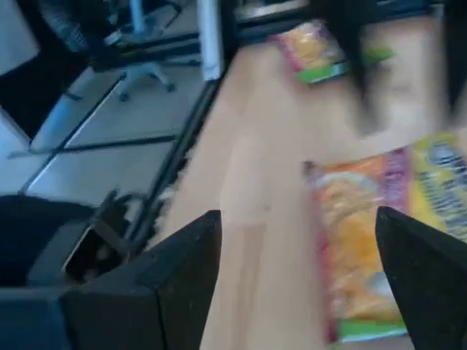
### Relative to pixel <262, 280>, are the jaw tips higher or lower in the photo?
In the photo, the jaw tips appear higher than pixel <262, 280>.

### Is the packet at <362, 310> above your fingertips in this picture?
No.

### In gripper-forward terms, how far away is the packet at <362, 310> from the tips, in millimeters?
Around 25 mm forward.

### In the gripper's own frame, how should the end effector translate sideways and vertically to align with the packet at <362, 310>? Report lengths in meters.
Move the gripper 0.036 m to the right and 0.060 m down.

